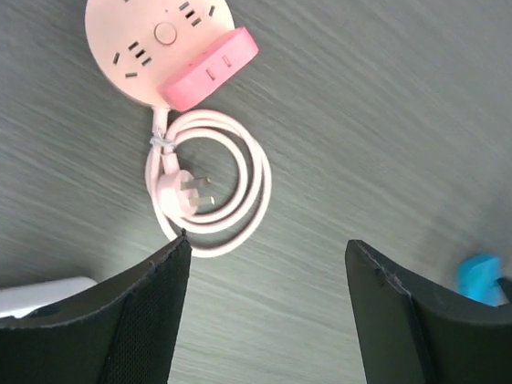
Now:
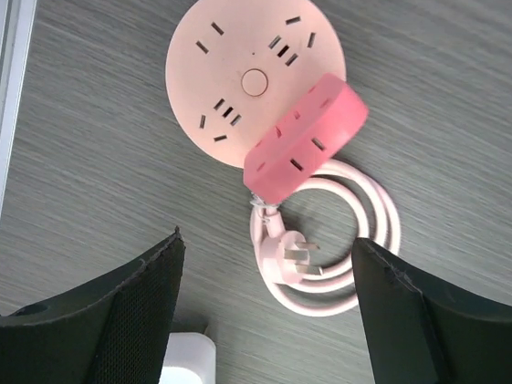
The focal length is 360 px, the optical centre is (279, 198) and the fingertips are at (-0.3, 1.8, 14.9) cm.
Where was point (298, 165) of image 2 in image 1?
[212, 74]
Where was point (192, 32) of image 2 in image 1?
out of view
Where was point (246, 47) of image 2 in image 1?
[161, 5]
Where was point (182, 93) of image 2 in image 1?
[100, 30]
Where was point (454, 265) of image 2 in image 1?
[310, 212]
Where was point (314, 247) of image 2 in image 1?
[205, 182]
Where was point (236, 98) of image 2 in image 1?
[149, 44]
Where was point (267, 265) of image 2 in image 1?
[164, 195]
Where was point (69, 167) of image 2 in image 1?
out of view
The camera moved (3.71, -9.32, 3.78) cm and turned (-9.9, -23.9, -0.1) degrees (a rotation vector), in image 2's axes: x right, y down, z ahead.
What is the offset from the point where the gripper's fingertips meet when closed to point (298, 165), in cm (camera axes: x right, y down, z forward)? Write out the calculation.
Match in image 1: (212, 74)
Lens distortion: small
With the camera's turn undone = (212, 74) rotated by (9.9, 23.9, 0.1) degrees = (366, -3)
Disparity in y = -3 - 165 = -168 px
Pixels from centre = -3 - 198 = -201 px
Depth = (focal length * move down - pixels from centre * move ahead) / disparity = (360 * (-9.32) - (-201) * 3.78) / (-168) = (-3355.2 - (-759.78)) / (-168) = -2595.42 / (-168) = 15.4 cm
Right of the camera = (x - centre x) * depth / focal length = (298 - 279) * 15.4 / 360 = 0.8 cm
Down from the camera = (y - centre y) * depth / focal length = (165 - 198) * 15.4 / 360 = -1.4 cm
Offset = (right, down, depth) - fingertips = (0.8, -1.4, 15.4) - (-0.3, 1.8, 14.9) = (1.1, -3.2, 0.5) cm
Between the fingers? no
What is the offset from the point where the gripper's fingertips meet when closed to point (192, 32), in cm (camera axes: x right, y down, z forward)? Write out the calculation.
Match in image 1: out of view, so can't triangulate
Depth by eye ~ 18.9 cm
Right of the camera = (x - centre x) * depth / focal length = (192 - 279) * 18.9 / 360 = -4.6 cm
Down from the camera = (y - centre y) * depth / focal length = (32 - 198) * 18.9 / 360 = -8.7 cm
Offset = (right, down, depth) - fingertips = (-4.6, -8.7, 18.9) - (-0.3, 1.8, 14.9) = (-4.3, -10.5, 4.0) cm
Between the fingers? no
